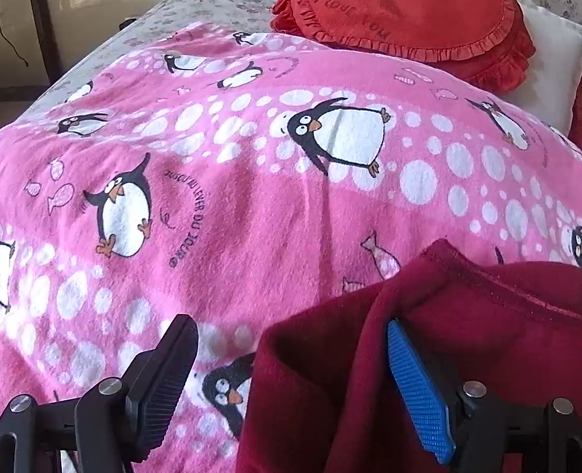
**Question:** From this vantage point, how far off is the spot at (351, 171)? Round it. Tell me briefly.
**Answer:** The camera is separated from the spot at (351, 171) by 15 cm.

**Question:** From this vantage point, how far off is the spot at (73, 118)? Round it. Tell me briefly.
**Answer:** The camera is separated from the spot at (73, 118) by 21 cm.

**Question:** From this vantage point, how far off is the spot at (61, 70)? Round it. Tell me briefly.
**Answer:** The camera is separated from the spot at (61, 70) by 116 cm.

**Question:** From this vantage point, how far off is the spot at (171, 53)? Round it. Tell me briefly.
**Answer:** The camera is separated from the spot at (171, 53) by 31 cm.

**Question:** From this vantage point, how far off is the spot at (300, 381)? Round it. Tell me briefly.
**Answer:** The camera is separated from the spot at (300, 381) by 10 cm.

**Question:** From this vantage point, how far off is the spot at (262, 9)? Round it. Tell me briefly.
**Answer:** The camera is separated from the spot at (262, 9) by 52 cm.

